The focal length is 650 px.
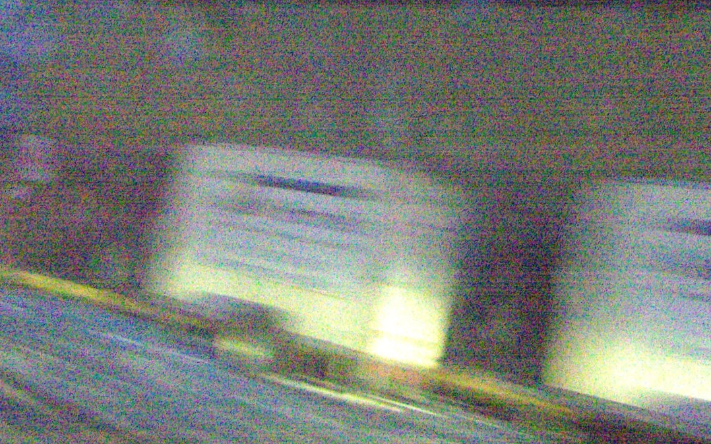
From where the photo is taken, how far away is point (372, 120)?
28.6ft

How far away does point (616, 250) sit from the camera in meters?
5.43

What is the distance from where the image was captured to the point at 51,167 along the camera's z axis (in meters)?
11.6

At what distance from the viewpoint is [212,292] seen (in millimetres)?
7236

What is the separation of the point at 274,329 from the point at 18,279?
7397 mm

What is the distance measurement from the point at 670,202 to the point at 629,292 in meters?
0.78

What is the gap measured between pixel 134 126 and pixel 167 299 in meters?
4.25

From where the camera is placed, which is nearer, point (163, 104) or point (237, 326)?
point (237, 326)

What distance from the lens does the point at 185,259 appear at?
24.7ft

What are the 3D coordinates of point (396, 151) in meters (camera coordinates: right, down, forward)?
(0.54, -0.90, 8.58)

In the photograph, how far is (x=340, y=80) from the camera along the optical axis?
901 cm

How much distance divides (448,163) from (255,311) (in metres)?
3.06

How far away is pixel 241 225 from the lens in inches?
282

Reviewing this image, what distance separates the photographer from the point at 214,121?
32.7ft

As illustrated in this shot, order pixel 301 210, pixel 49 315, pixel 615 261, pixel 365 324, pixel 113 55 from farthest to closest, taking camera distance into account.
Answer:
pixel 113 55, pixel 49 315, pixel 301 210, pixel 365 324, pixel 615 261

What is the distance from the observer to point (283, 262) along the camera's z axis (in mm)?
6833

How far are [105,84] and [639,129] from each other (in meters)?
8.49

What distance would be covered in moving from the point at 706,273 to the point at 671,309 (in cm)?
38

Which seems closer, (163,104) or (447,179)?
(447,179)

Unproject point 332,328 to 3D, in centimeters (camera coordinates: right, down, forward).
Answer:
(-23, 102, 643)

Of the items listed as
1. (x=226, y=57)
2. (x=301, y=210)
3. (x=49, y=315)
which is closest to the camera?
(x=301, y=210)

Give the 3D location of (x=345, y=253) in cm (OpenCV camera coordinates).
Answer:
(-10, 30, 649)

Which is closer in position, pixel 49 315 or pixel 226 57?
pixel 49 315
